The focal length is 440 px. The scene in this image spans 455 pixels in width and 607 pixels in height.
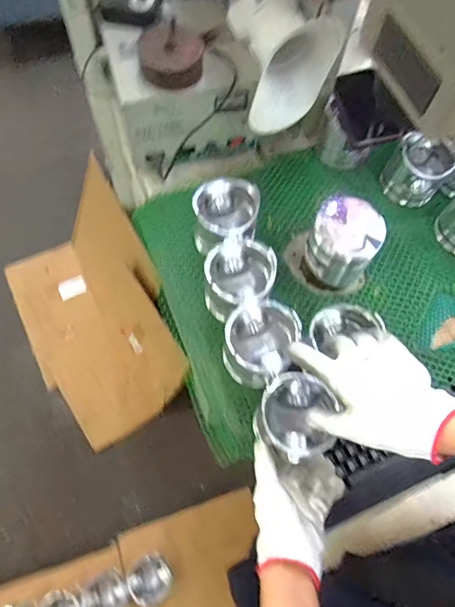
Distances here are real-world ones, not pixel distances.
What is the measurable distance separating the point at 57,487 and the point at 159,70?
115.5 cm

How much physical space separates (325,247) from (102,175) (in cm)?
91.7

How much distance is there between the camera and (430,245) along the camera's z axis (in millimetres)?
699

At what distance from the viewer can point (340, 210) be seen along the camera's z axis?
565 mm

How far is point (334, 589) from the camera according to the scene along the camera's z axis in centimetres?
49.9

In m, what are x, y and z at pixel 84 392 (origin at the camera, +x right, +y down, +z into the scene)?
(-0.452, 0.280, 1.390)

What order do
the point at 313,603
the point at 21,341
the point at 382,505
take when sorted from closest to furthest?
the point at 313,603 → the point at 382,505 → the point at 21,341

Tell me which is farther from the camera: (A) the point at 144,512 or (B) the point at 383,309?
(A) the point at 144,512

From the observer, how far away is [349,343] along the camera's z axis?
1.556ft

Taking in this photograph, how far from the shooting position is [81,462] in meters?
1.29

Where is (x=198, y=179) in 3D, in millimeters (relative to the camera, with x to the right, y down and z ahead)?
(-51, -217, 768)

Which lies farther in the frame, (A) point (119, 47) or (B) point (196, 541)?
(B) point (196, 541)

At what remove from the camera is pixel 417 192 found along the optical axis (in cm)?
70.9

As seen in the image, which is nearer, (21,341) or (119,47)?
(119,47)

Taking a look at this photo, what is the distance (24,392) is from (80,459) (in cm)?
26.5

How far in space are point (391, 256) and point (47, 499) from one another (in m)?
1.15

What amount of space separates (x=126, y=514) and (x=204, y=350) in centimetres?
87.3

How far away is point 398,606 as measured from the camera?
40.5 cm

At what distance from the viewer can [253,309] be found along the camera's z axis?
0.56 metres

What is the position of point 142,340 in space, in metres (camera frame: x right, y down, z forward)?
(-0.255, 0.111, 1.317)

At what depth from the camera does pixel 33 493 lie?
1.26 metres

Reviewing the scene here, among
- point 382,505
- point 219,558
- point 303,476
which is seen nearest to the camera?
point 303,476

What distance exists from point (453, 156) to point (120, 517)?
1209 mm
